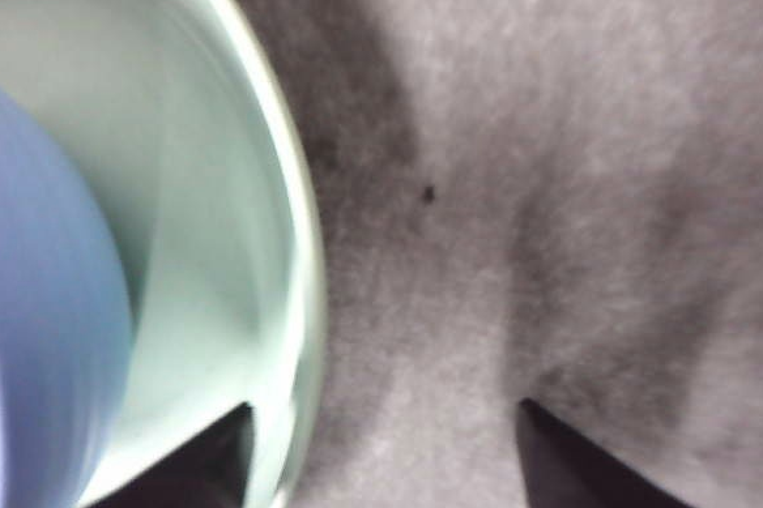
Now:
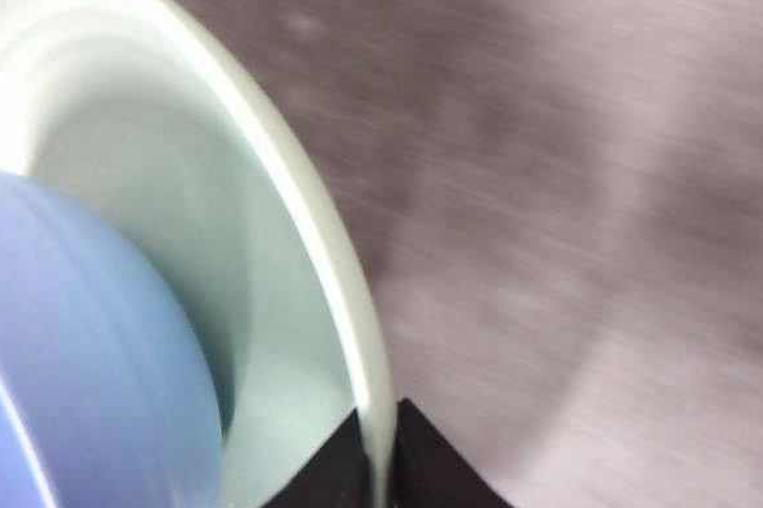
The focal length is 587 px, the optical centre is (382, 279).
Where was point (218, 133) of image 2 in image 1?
out of view
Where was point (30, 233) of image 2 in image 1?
out of view
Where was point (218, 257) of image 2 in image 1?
out of view
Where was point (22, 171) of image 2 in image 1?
out of view
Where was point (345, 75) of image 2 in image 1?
out of view
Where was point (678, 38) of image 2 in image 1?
out of view
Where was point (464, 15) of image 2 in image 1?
out of view
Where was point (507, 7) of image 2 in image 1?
out of view
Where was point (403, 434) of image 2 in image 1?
on the gripper
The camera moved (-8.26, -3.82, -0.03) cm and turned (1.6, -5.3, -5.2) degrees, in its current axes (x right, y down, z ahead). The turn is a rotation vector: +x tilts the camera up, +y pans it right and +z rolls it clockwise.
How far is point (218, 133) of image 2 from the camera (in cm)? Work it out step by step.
Match in image 1: out of view, so can't triangulate
Depth by eye ~ 12.4 cm
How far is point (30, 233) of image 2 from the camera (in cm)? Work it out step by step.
Match in image 1: out of view, so can't triangulate
Depth by eye ~ 10.2 cm
